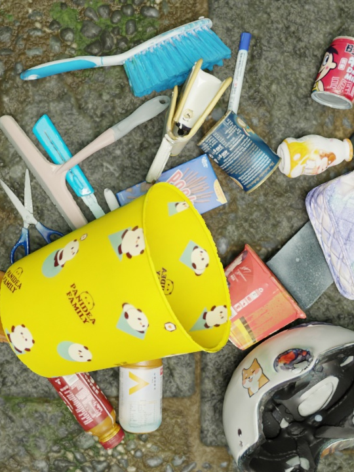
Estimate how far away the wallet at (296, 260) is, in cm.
94.4
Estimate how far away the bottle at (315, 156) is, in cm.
93.4
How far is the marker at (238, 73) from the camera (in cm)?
95.2
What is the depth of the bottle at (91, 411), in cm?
94.6
